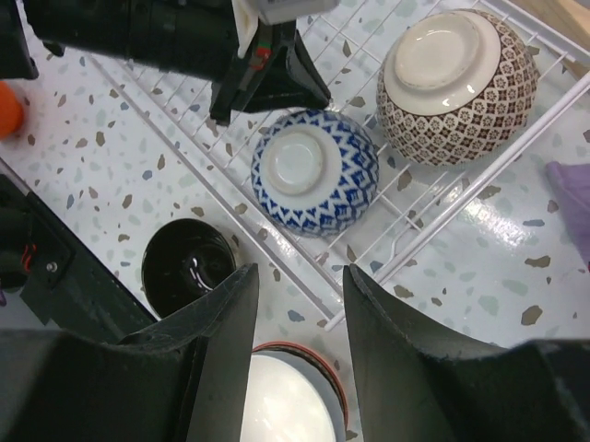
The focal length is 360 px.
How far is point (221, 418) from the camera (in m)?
0.086
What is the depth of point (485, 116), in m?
0.231
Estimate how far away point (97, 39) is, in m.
0.203
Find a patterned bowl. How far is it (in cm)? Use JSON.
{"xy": [459, 74], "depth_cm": 22.1}
